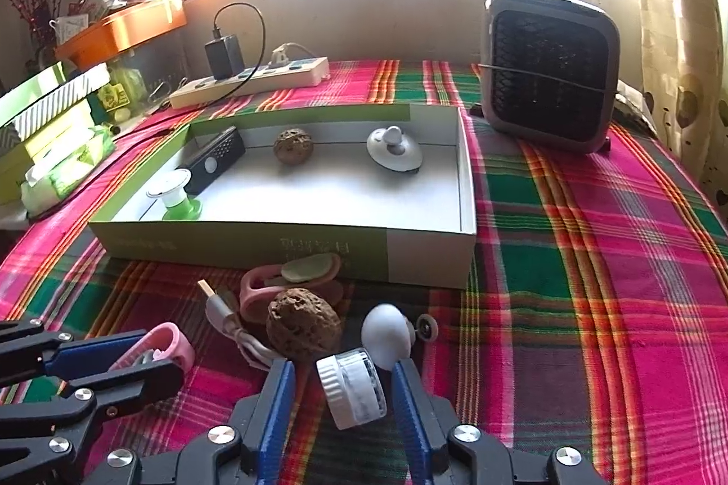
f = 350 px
If the photo were mistakenly rotated 180 degrees and then flipped top-to-bottom, which side of centre would the grey square fan heater be on, right or left?
Answer: left
Laying a cloth over one half of the frame, left or right, which half leaves the grey square fan heater uncovered?
Answer: left
